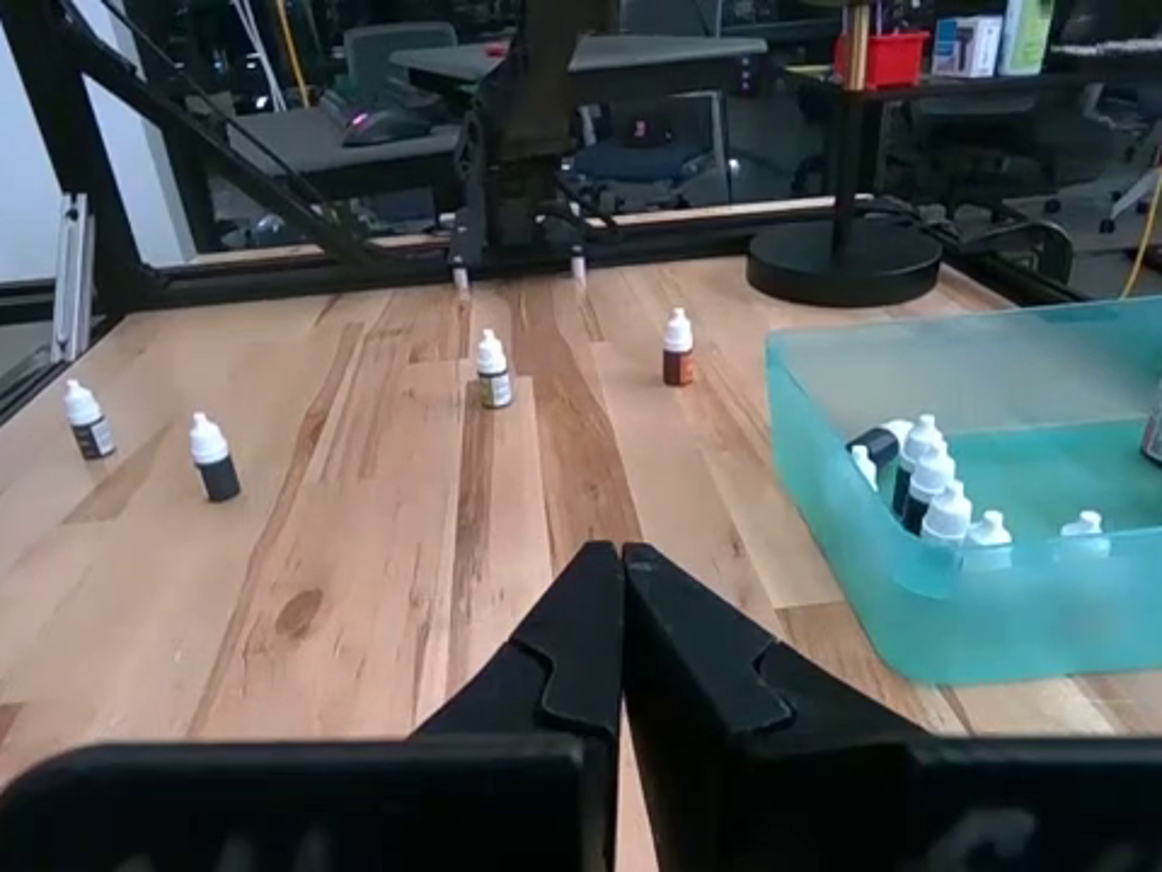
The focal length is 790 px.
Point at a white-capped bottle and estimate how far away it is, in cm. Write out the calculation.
Pixel: (83, 410)
Edges: (73, 382), (101, 457)
Span in pixels = sqrt((101 - 73)**2 + (457 - 382)**2) = 80 px
True span ~ 4.7 cm
Depth = focal length * true span / span in pixels = 790 * 4.7 / 80 = 46.4 cm
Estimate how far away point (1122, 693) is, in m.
0.264
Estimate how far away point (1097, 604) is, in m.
0.258
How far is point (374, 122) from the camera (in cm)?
123.3
